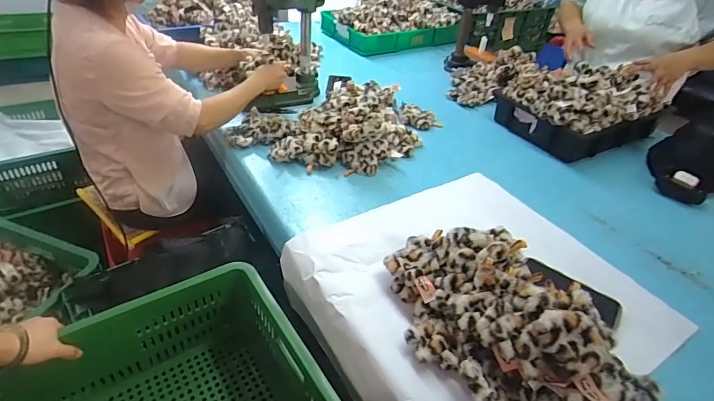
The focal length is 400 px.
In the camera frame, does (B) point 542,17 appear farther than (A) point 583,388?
Yes

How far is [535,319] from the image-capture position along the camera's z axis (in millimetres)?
527

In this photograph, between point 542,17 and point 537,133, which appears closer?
point 537,133

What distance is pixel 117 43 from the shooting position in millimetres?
843

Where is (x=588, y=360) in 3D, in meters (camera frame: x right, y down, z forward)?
(0.279, 0.193, 0.486)

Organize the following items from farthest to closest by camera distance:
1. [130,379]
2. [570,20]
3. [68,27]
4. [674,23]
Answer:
[570,20] → [674,23] → [68,27] → [130,379]

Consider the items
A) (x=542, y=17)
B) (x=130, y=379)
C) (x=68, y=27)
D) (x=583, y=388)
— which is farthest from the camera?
(x=542, y=17)

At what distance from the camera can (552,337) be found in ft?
1.62

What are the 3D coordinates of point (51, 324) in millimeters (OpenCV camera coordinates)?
(-478, 195, 628)

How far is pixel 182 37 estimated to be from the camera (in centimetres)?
137.0

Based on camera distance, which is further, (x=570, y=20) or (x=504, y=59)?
(x=570, y=20)

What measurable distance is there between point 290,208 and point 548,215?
1190mm

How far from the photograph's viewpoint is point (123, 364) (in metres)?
0.74

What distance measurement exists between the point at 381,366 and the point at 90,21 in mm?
896

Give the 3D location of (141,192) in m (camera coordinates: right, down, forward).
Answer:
(-0.568, -0.020, 1.058)

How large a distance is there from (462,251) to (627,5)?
4.509ft

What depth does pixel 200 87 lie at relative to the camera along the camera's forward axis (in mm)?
1301

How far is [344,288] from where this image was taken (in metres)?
0.66

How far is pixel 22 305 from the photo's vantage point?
0.89 m

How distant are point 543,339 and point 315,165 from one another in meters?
0.62

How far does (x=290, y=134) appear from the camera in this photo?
3.309ft

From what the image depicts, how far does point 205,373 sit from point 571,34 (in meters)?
1.69

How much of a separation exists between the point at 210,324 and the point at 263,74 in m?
0.66
